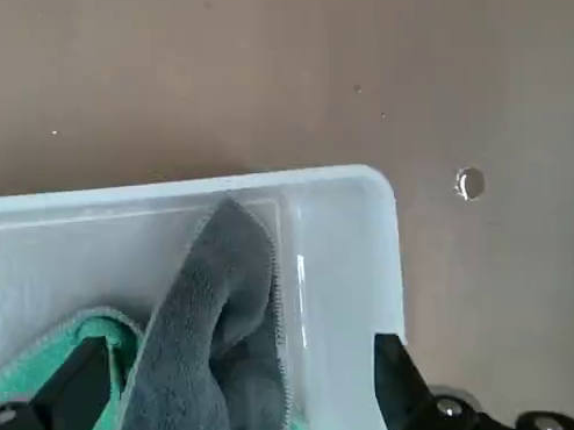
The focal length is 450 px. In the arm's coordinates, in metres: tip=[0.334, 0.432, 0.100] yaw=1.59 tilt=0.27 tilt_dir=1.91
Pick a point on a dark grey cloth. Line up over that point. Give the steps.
Dark grey cloth: pixel (216, 329)
Where the gripper would land: (223, 296)
Error right in the image ≈ -0.001 m
Error up in the image ≈ -0.018 m
Image right, in the arm's axes = (cos(yaw), sin(yaw)) = (cos(1.59), sin(1.59)) = (-0.019, 1.000)
Image up, in the arm's axes = (-sin(yaw), cos(yaw)) = (-1.000, -0.019)
Move = error right · image right + error up · image up = -0.001 · (-0.019, 1.000) + (-0.018) · (-1.000, -0.019) = (0.018, -0.001) m
Target = tip + move = (0.334, 0.432) + (0.018, -0.001) = (0.352, 0.431) m
Length of the move = √(0.018² + (-0.001)²) = 0.018 m
Lined up before moving (within 0.02 m)? 0.018 < 0.02, so yes
